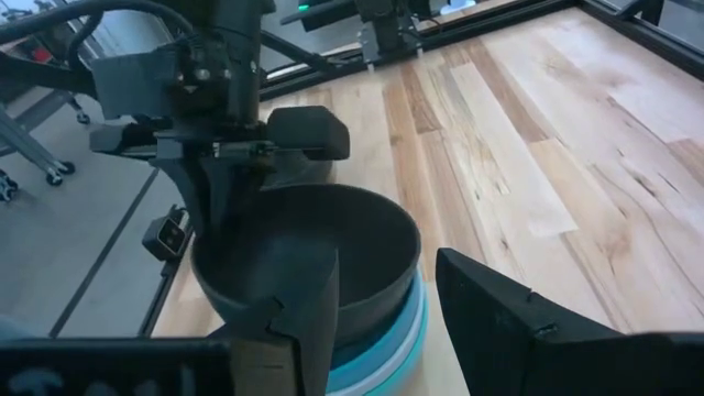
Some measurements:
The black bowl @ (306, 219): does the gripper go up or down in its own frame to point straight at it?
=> down
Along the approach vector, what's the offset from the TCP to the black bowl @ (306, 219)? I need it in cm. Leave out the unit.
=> 18.9
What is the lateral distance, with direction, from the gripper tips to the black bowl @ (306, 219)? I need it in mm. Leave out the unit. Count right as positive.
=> -52
